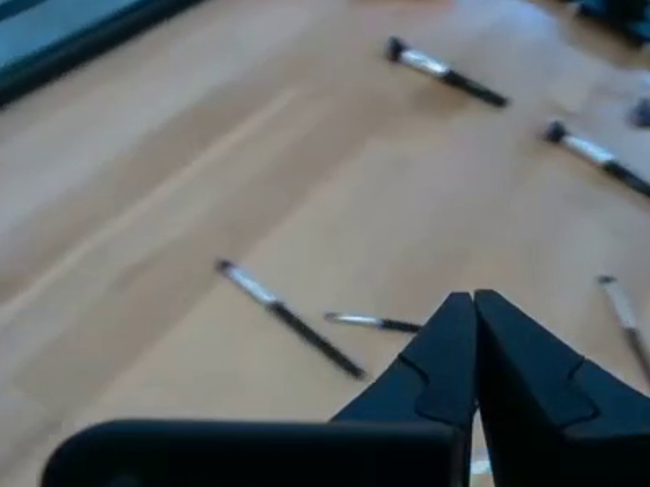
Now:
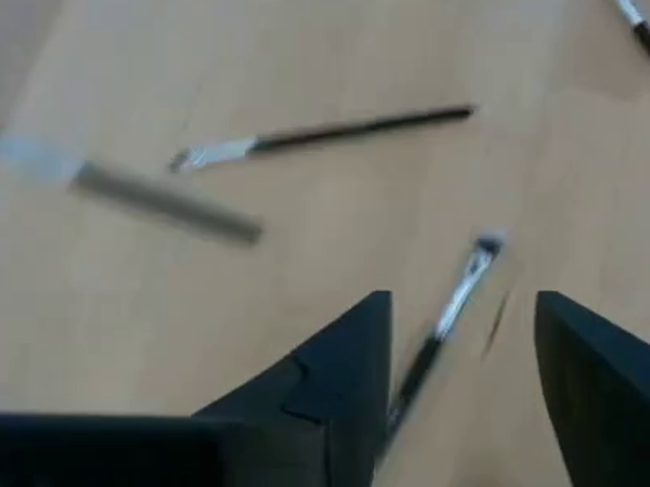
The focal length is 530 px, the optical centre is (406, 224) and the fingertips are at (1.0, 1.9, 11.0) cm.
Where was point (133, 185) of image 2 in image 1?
[301, 320]
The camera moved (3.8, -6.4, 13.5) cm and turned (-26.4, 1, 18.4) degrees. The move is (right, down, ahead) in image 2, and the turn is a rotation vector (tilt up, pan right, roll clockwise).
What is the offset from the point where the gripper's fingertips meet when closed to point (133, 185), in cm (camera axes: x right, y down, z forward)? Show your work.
Same point in image 1: (301, 320)
Lens distortion: small
Without the rotation = (301, 320) rotated by (26.4, -1, -18.4) degrees = (287, 106)
Disparity in x = 287 - 133 = 154 px
Pixels from centre = 287 - 406 = -119 px
Depth = (focal length × move right - pixels from centre × move ahead) / disparity = (530 × 3.8 - (-119) × 13.5) / 154 = (2014 - (-1606.5)) / 154 = 3620.5 / 154 = 23.5 cm
Right of the camera = (x - centre x) × depth / focal length = (133 - 406) × 23.5 / 530 = -12.1 cm
Down from the camera = (y - centre y) × depth / focal length = (185 - 224) × 23.5 / 530 = -1.7 cm
Offset = (right, down, depth) - fingertips = (-12.1, -1.7, 23.5) - (1.0, 1.9, 11.0) = (-13.1, -3.6, 12.5) cm
Between the fingers? no
